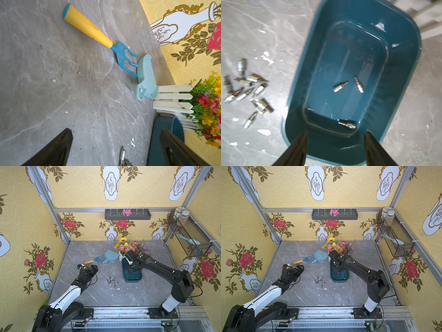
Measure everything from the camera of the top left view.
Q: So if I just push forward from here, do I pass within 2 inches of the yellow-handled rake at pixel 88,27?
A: Nope.
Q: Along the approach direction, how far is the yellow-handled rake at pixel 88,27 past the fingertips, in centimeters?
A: Around 13.0 centimeters.
